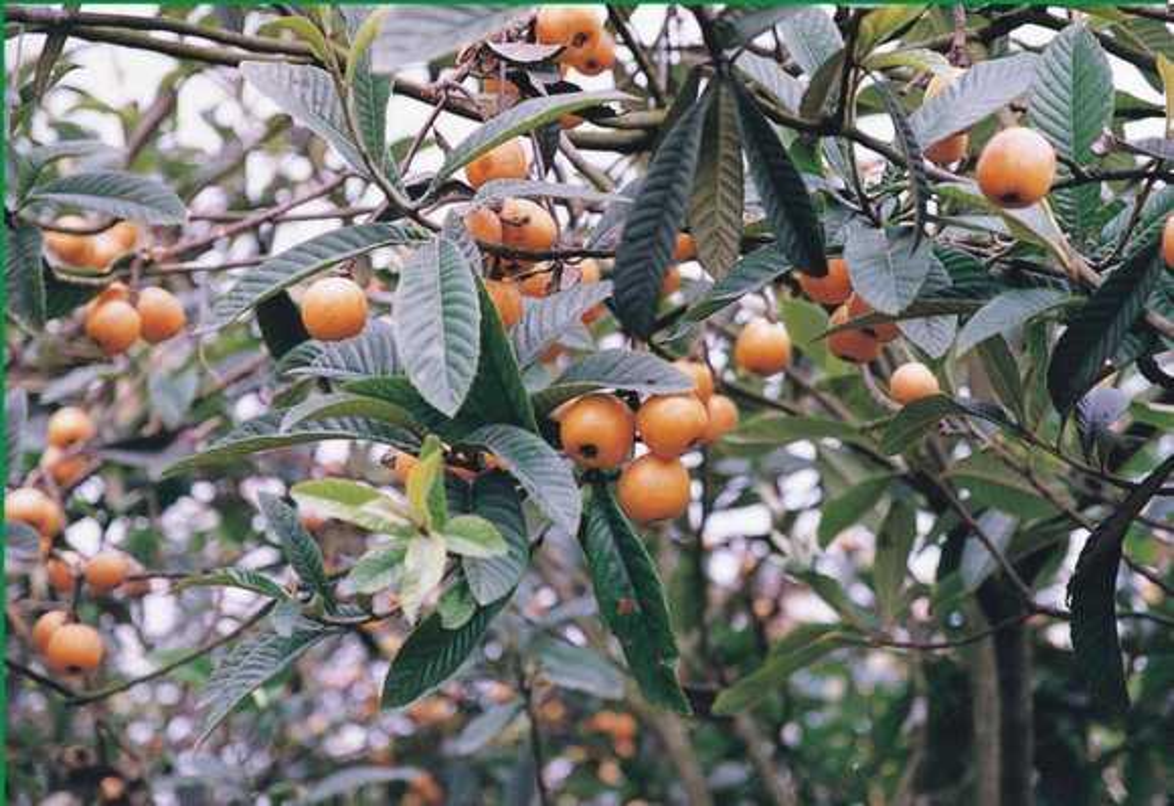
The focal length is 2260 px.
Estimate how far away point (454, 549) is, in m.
1.089
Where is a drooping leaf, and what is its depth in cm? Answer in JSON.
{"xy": [1104, 598], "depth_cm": 126.9}
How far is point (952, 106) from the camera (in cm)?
117.4
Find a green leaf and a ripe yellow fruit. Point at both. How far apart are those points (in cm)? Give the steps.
Green leaf: at (300, 436), depth ≈ 116.4 cm
Ripe yellow fruit: at (1017, 167), depth ≈ 109.5 cm
Gap in the image plane ≈ 38.0 cm
Depth gap = 116.4 - 109.5 = 6.9 cm
Total distance = √(gap in the image plane² + depth gap²) = √(38.0² + 6.9²) = 38.6 cm
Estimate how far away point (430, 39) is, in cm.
99.0
